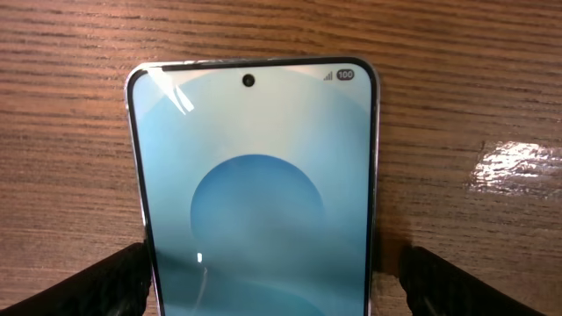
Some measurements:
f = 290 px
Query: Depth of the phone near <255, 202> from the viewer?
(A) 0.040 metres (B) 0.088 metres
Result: (B)
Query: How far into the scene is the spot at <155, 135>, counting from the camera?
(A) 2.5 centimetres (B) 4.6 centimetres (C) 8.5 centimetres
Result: (C)
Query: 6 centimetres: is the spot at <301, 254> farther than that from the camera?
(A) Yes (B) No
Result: (A)
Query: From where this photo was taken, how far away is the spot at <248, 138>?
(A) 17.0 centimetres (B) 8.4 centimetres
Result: (B)
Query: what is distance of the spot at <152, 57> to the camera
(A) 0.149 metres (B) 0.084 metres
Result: (B)
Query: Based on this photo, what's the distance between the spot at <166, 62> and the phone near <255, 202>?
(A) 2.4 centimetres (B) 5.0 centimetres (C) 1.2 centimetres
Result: (B)
